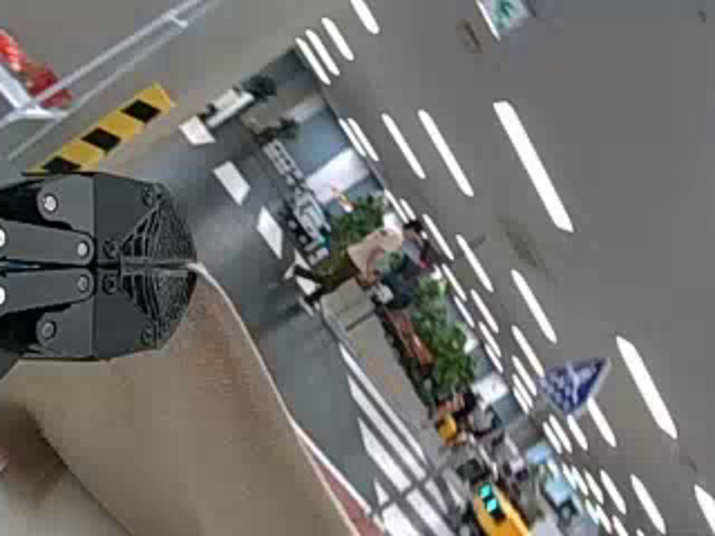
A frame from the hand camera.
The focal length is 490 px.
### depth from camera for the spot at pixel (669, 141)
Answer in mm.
2540 millimeters

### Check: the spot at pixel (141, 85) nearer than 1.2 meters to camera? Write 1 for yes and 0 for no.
0

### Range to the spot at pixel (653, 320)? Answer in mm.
4018 millimeters

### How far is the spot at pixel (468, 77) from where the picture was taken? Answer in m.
4.373 meters

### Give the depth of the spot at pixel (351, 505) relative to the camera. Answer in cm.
337.8 centimeters

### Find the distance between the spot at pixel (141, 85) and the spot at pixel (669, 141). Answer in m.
2.571 meters

